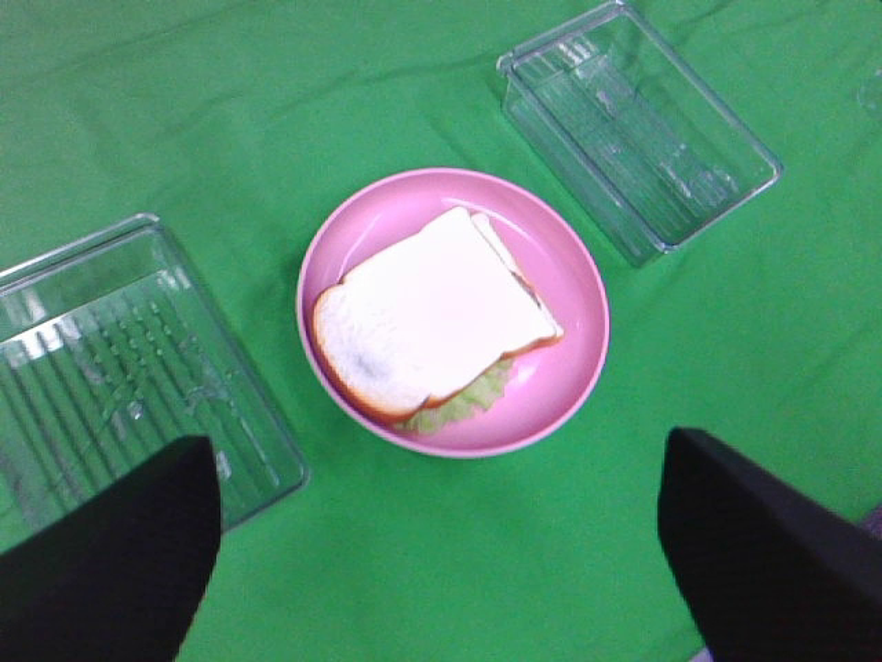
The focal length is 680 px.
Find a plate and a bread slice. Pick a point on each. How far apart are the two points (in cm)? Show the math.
Plate: pixel (553, 379), depth ~ 47.0 cm
Bread slice: pixel (443, 304), depth ~ 42.9 cm
Difference in the image plane ~ 9.3 cm
Depth difference = 47.0 - 42.9 = 4.1 cm
Total distance = sqrt(difference in the image plane**2 + depth difference**2) = sqrt(9.3**2 + 4.1**2) = 10.2 cm
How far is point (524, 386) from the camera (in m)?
0.469
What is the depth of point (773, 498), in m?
0.092
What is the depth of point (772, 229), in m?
0.562
